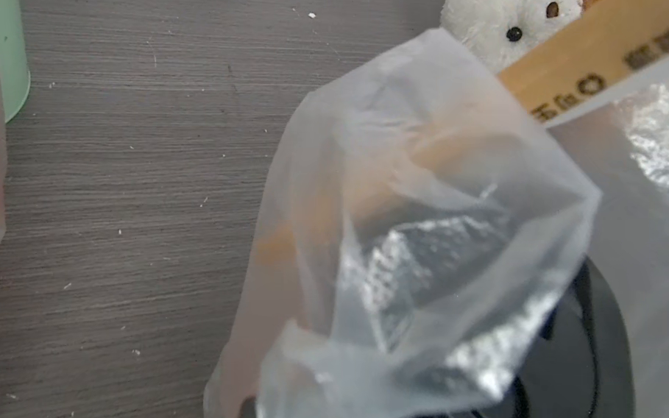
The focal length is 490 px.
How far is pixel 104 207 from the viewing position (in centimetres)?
30.0

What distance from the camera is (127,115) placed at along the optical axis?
13.42 inches

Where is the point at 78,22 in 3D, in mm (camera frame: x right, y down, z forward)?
(-210, -143, 366)

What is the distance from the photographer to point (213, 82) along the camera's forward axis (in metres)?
0.39

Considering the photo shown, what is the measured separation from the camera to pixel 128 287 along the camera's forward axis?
0.28 metres

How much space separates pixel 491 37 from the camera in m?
0.47

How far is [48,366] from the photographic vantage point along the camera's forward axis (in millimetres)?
247

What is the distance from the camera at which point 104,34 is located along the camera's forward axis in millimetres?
371

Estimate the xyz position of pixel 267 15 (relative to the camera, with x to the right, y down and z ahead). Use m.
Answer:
(-0.068, -0.182, 0.473)

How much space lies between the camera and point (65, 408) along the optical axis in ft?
0.80

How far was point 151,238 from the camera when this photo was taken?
0.30 meters
